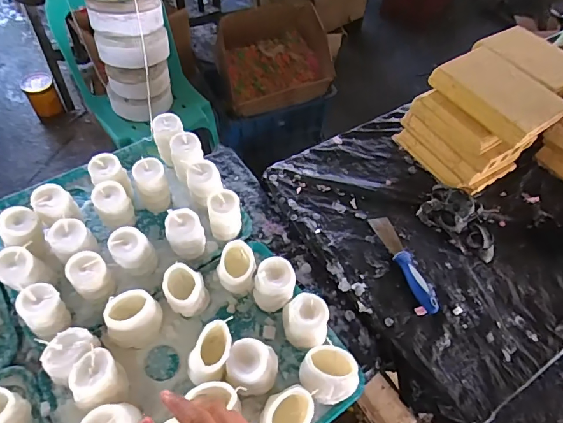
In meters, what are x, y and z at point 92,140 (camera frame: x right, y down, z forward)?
(-0.833, -0.312, 1.870)

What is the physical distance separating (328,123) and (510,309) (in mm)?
1205

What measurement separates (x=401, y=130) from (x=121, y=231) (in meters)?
0.638

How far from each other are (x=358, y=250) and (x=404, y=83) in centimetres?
167.7

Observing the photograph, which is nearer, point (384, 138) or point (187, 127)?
point (384, 138)

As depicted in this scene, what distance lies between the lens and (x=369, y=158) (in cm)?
94.8

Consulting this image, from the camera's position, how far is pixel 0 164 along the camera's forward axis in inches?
70.11

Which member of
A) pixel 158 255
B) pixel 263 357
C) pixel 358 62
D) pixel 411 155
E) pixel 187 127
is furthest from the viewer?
pixel 358 62

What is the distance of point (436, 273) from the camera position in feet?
2.606

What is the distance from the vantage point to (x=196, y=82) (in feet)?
5.668

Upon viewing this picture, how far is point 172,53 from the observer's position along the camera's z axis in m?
1.444

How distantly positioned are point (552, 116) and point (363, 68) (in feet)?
5.483

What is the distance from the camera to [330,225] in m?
0.832

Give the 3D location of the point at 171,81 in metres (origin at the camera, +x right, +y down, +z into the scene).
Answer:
(-0.385, -0.452, 1.484)

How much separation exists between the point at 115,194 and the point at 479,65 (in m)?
0.727

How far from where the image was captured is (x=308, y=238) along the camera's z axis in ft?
2.657

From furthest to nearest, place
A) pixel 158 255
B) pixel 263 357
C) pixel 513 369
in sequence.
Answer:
pixel 158 255, pixel 513 369, pixel 263 357

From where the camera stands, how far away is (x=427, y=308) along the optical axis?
73.6 cm

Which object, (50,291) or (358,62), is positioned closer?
(50,291)

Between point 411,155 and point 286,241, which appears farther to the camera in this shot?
point 411,155

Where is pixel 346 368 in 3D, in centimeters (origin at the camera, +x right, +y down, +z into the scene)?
(9.5, 23.1, 62.5)

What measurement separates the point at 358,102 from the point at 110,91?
4.350 feet

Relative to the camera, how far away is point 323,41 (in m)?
1.659
